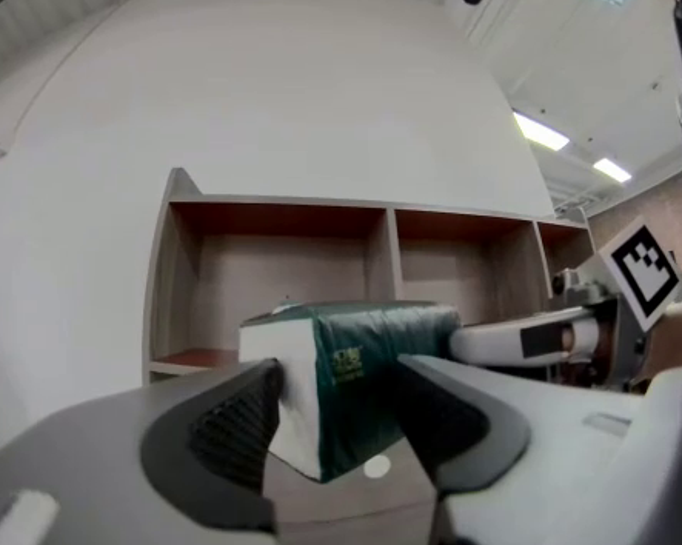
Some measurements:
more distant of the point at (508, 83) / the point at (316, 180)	The point at (508, 83)
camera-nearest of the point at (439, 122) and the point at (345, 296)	The point at (345, 296)
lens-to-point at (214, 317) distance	14.1 in
